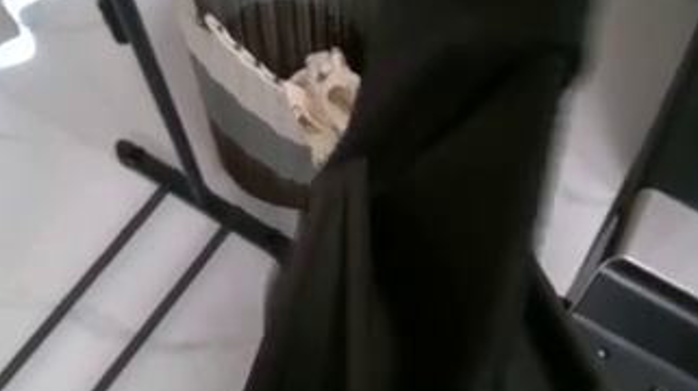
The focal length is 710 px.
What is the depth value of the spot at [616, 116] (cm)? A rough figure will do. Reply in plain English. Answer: The distance from the camera to the spot at [616, 116] is 132 cm.
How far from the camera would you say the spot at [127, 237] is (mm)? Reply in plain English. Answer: The spot at [127, 237] lies at roughly 1203 mm from the camera.
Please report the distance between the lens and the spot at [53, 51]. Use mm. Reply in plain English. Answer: Seen from the camera, the spot at [53, 51] lies at a depth of 1402 mm.
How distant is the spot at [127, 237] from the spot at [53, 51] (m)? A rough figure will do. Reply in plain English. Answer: From the spot at [53, 51] to the spot at [127, 237] it is 0.46 m.
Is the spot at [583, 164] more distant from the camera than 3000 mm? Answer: No.
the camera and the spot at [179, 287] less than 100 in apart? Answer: Yes.
